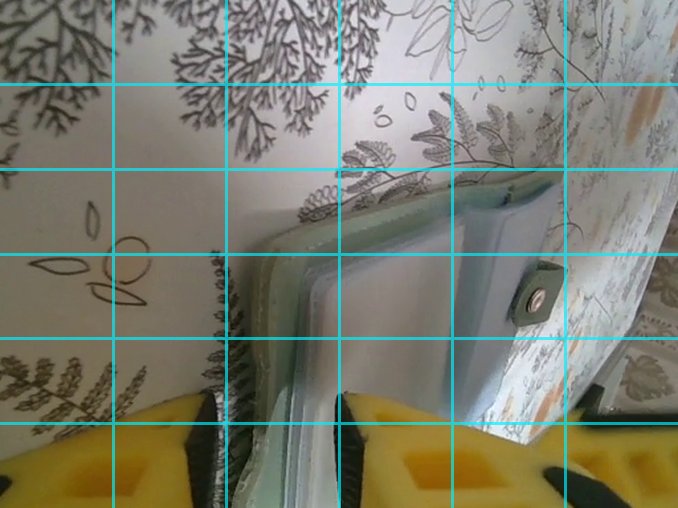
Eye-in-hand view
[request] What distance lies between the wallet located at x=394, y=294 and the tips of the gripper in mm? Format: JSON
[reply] {"result_mm": 39}
